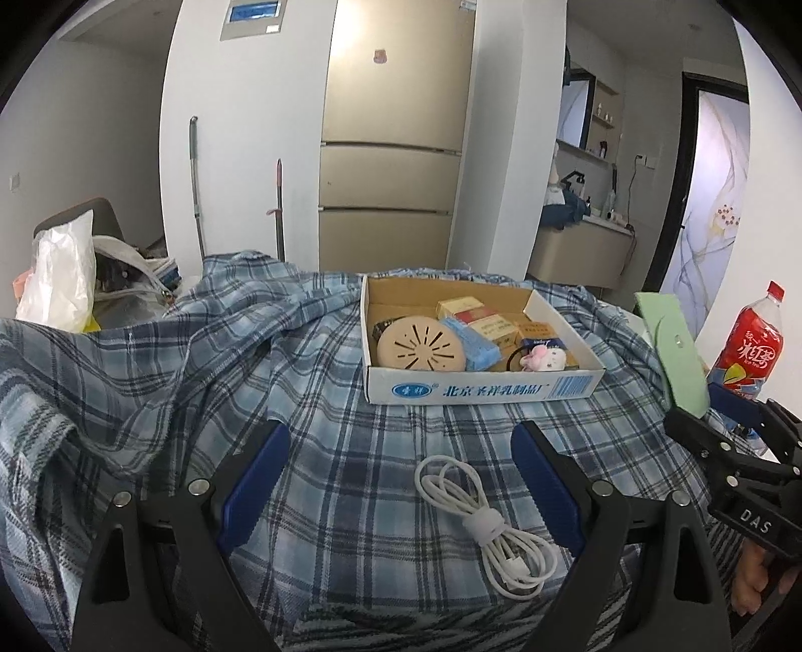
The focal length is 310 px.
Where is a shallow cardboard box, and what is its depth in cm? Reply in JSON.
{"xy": [385, 297], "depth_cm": 39.3}
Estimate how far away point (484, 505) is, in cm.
16.8
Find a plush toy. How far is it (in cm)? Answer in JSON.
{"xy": [544, 358], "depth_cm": 27.7}
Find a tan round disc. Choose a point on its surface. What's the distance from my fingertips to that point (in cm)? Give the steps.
Where the fingertips would meet: at (400, 418), depth ≈ 13.1 cm
Tan round disc: at (413, 342), depth ≈ 27.9 cm
Forward = object depth − fingertip depth = 27.9 − 13.1 = 14.8 cm
Right of the fingertips ≈ 1.2 cm
Down from the fingertips ≈ -3.1 cm
Straight-line distance = √(forward² + right² + down²) = √(14.8² + 1.2² + (-3.1)²) = 15.2 cm
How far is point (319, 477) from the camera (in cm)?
19.0
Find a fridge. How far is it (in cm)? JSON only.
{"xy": [382, 75], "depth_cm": 77.7}
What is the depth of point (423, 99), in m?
0.85
